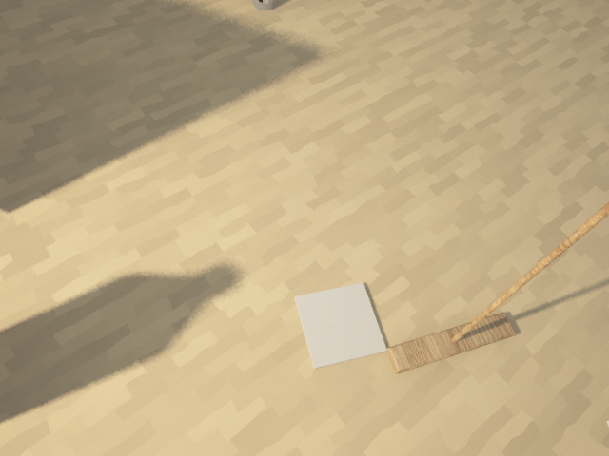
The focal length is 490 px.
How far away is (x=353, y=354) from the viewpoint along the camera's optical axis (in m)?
0.569

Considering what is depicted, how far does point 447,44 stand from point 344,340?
0.594 meters

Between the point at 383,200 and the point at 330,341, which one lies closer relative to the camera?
the point at 330,341

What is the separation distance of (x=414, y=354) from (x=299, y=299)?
148mm

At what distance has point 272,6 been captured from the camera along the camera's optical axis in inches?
34.42

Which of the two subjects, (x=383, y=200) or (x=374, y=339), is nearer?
(x=374, y=339)

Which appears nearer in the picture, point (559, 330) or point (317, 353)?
point (317, 353)

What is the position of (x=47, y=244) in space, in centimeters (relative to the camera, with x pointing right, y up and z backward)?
(-31.3, -2.0, -60.1)

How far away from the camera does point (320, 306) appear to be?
59.5 centimetres

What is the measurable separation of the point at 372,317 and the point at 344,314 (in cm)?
3.4

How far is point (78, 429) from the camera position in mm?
502

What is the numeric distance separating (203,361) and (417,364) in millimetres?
242

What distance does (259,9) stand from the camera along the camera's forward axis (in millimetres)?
876

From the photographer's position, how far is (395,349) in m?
0.571

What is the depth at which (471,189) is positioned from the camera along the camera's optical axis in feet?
2.366

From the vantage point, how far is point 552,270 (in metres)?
0.665

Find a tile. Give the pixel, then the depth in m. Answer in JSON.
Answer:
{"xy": [339, 325], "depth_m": 0.585}

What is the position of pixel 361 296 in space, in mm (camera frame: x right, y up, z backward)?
(70, -85, -607)
